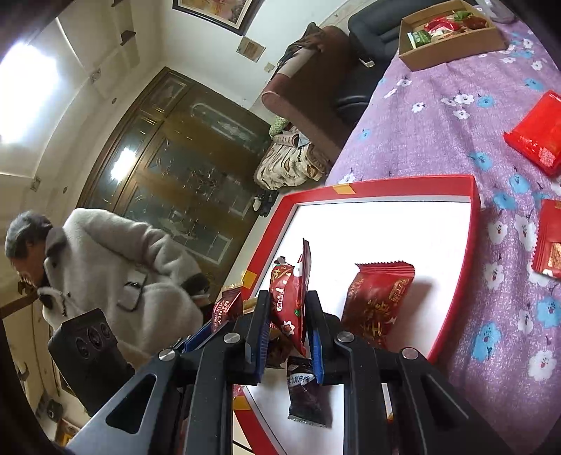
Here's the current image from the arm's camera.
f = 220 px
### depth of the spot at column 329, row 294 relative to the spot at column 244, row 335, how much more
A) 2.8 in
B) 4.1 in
B

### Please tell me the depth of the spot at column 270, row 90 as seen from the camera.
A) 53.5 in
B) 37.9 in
B

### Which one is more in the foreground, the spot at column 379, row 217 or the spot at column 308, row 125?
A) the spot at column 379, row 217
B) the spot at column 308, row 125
A

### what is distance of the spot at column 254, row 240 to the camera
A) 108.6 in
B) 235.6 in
A

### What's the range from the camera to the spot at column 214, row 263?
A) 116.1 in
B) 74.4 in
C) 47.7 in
A

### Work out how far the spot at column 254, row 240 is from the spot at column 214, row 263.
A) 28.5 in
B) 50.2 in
A

